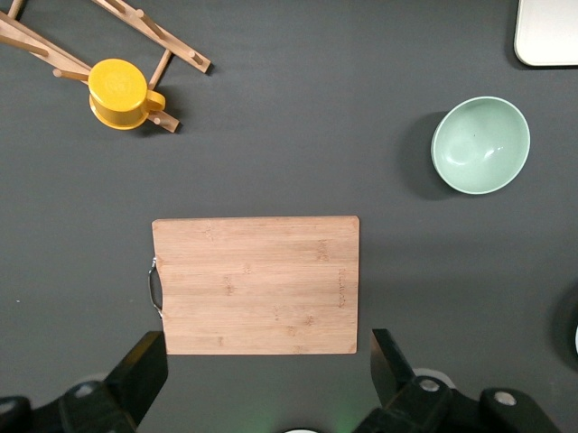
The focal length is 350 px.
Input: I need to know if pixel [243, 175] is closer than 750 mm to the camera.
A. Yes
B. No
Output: A. Yes
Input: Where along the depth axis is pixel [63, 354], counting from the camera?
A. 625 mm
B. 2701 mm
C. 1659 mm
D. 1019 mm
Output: A. 625 mm
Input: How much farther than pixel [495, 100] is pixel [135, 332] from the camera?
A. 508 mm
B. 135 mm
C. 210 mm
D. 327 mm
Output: B. 135 mm
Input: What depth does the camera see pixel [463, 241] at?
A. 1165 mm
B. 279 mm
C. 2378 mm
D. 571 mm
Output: D. 571 mm
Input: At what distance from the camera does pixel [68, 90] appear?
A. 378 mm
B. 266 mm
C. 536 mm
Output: C. 536 mm
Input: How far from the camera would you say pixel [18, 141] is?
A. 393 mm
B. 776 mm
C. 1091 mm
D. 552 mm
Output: D. 552 mm
